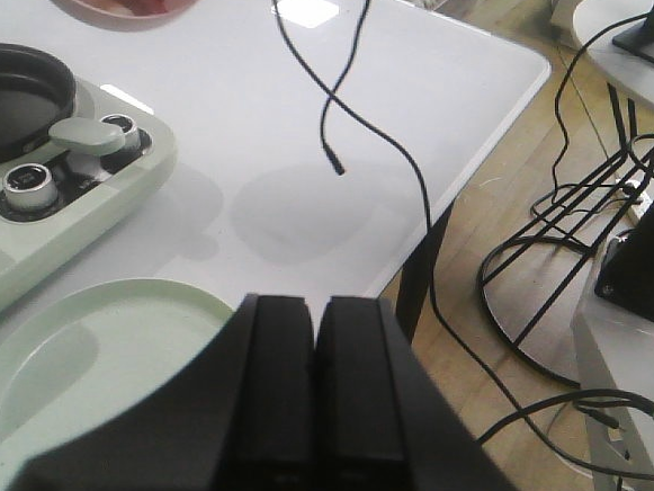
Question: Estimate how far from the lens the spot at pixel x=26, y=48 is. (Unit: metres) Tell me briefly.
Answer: Maybe 0.508m.

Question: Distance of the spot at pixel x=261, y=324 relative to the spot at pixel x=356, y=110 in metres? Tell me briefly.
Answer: My estimate is 0.566m.

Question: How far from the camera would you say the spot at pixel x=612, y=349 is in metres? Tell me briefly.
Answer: 0.462m, roughly.

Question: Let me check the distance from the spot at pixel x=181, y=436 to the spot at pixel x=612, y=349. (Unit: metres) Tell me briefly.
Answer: Roughly 0.470m in a straight line.

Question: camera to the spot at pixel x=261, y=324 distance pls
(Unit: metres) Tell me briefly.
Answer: The camera is 0.101m from the spot at pixel x=261, y=324.

